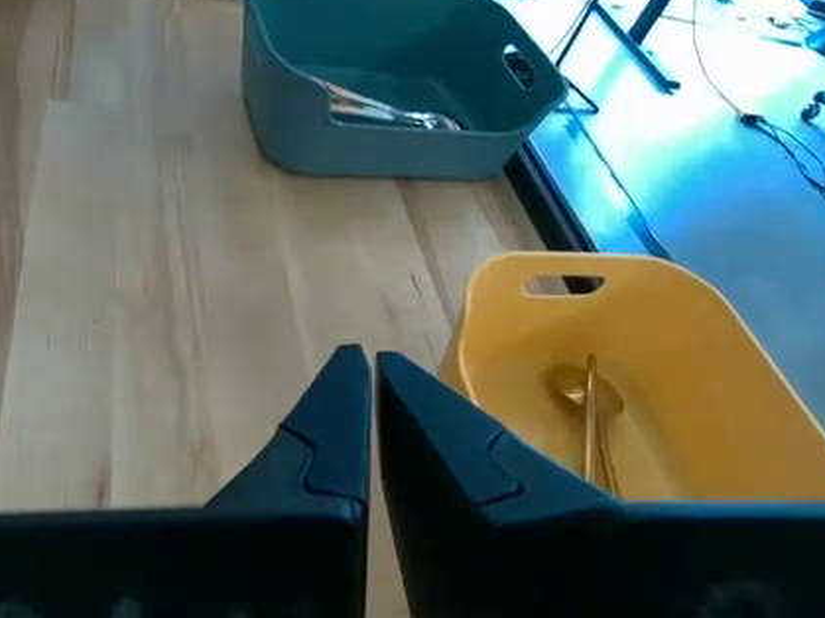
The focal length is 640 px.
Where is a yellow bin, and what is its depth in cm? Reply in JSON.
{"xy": [717, 437], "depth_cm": 30.8}
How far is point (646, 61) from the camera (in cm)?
288.9
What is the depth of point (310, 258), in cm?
36.6
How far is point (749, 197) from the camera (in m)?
2.340
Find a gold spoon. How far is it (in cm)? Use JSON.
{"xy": [573, 382], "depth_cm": 34.0}
